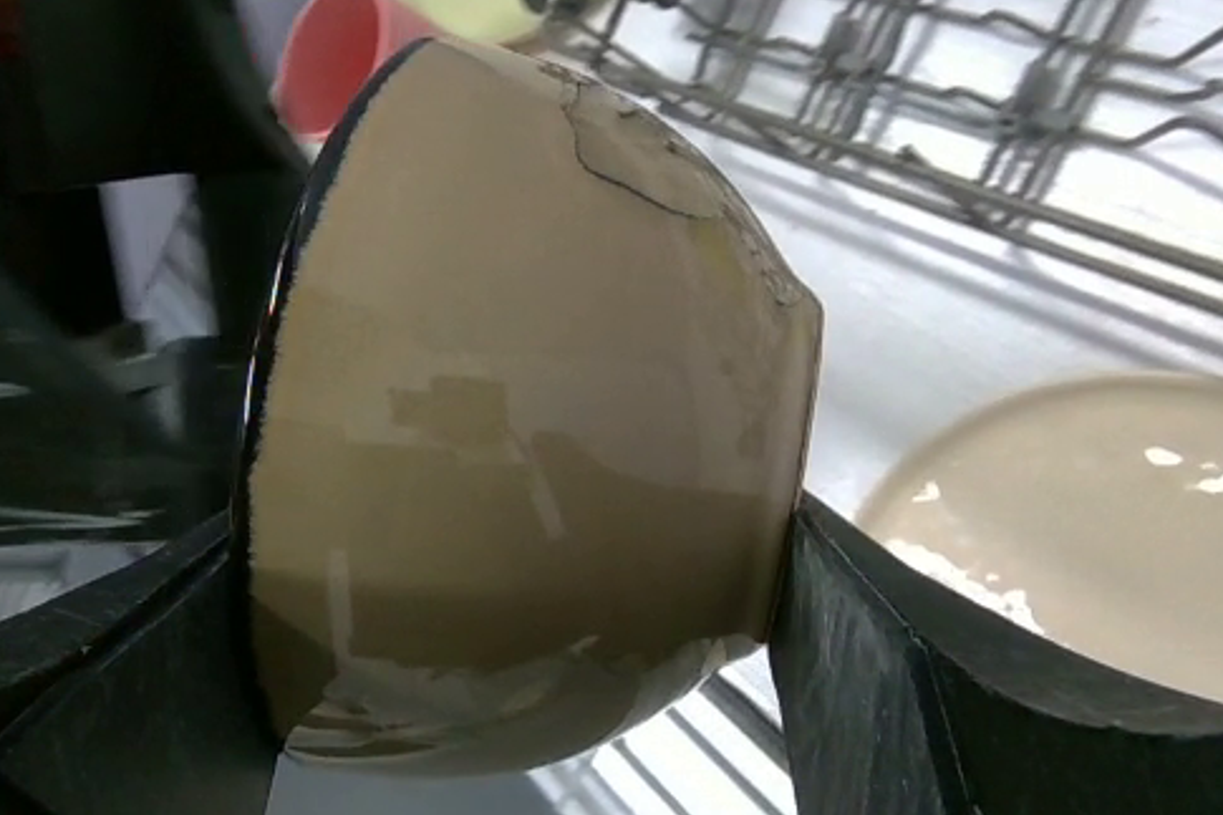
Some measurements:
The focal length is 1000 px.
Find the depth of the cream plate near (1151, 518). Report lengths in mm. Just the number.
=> 308
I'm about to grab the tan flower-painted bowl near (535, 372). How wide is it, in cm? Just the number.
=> 6.7
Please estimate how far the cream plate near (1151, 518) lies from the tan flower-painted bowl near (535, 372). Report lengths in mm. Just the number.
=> 278
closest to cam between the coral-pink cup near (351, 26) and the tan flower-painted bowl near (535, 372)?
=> tan flower-painted bowl
